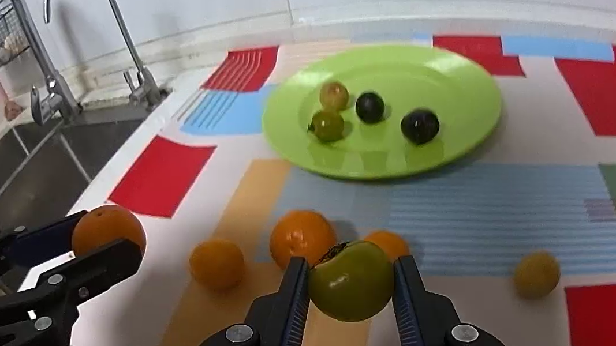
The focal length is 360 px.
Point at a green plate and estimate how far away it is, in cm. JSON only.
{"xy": [460, 74], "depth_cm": 33.3}
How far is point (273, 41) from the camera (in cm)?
46.3
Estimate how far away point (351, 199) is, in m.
0.25
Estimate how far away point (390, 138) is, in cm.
29.2
